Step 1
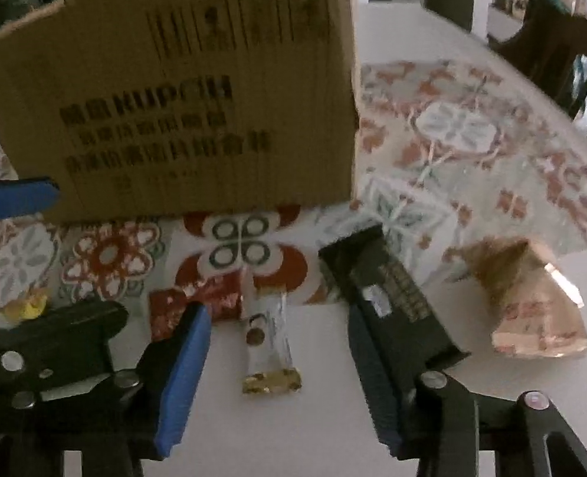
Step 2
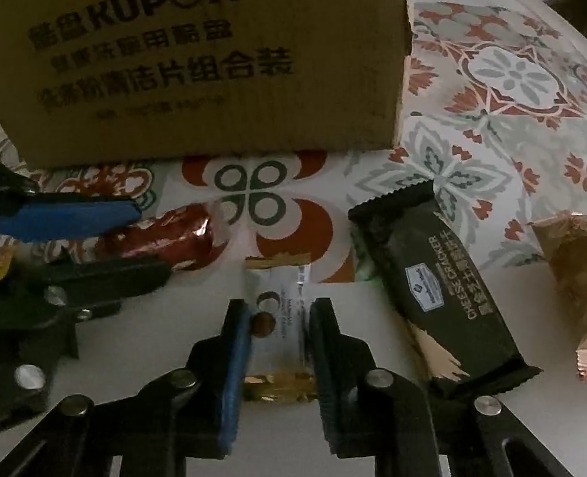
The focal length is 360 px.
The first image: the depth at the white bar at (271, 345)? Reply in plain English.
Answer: It's 6.5in away.
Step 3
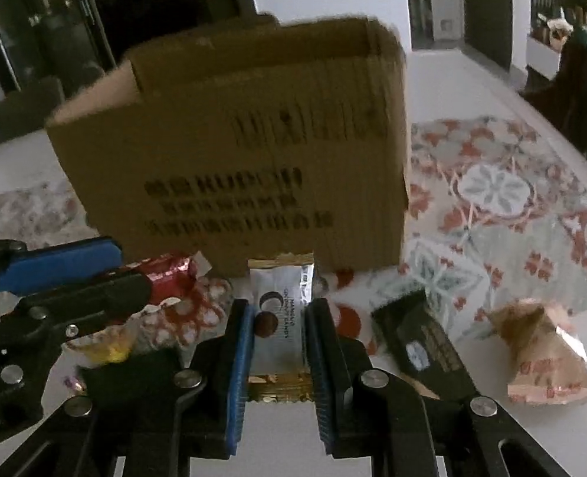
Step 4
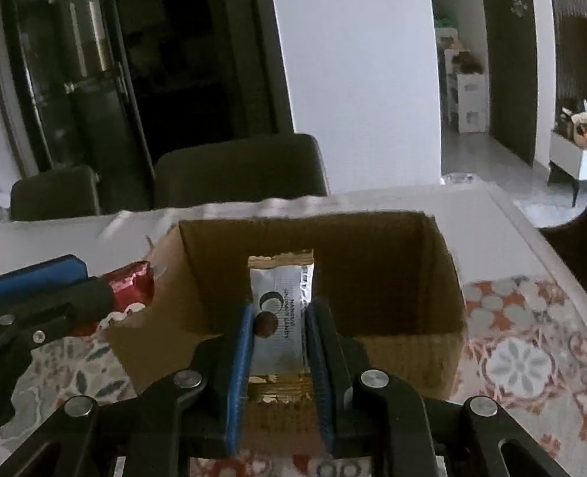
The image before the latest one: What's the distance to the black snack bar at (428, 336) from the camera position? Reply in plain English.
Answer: That's 8.1in.
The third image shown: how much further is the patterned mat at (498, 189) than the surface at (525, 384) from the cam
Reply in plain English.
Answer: 6.0in, approximately.
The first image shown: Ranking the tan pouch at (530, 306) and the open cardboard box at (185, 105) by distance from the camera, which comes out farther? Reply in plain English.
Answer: The open cardboard box is the farther one.
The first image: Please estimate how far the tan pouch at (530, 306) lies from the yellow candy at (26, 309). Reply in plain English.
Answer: Roughly 10.3in.
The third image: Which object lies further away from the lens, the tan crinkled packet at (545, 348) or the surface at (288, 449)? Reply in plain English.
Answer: I think the surface at (288, 449).
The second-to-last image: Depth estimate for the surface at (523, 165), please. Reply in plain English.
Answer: Close to 12.5in.
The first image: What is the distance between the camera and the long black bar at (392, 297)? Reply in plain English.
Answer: Maybe 6.8in.
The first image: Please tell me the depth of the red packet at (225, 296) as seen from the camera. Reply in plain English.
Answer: 6.8in or so.
